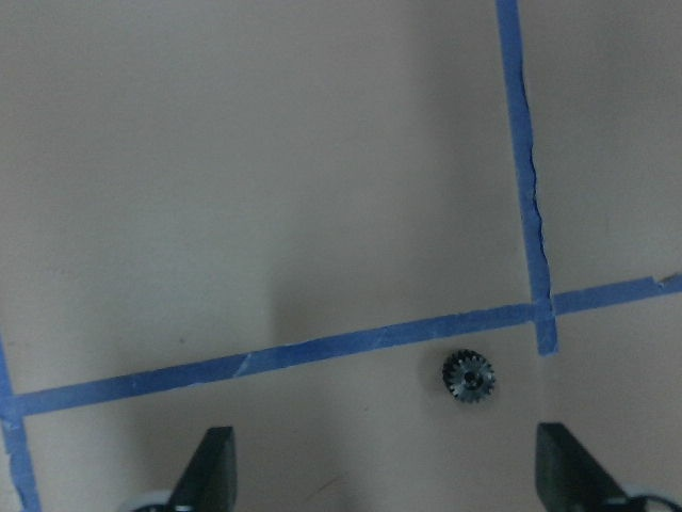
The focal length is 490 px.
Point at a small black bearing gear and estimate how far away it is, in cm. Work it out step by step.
Position in the image: (467, 370)
Edges: (456, 352), (480, 399)
Size in the image = √((480 - 456)² + (399 - 352)²) = 53 px
Physical size ≈ 2.3 cm
Distance from the camera = focal length × physical size / size in the image = 490 × 2.3 / 53 = 21.3 cm
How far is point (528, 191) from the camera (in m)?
0.225
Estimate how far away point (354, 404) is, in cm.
22.6
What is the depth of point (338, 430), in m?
0.226
